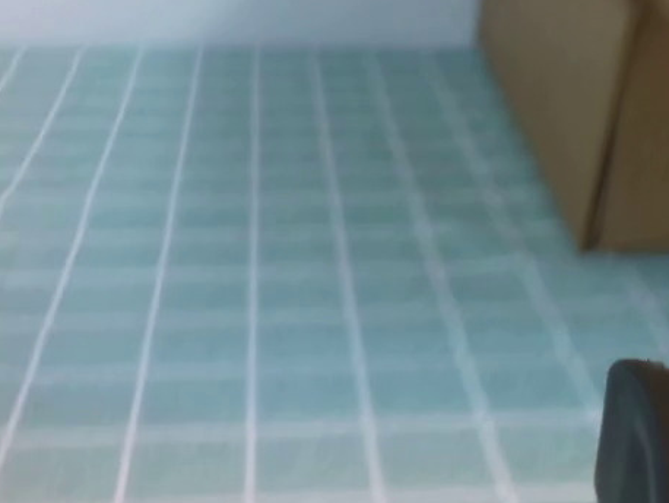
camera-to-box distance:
0.368 m.
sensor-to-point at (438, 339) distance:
0.350 m.
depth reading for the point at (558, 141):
0.432 m.
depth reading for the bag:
Not in view.
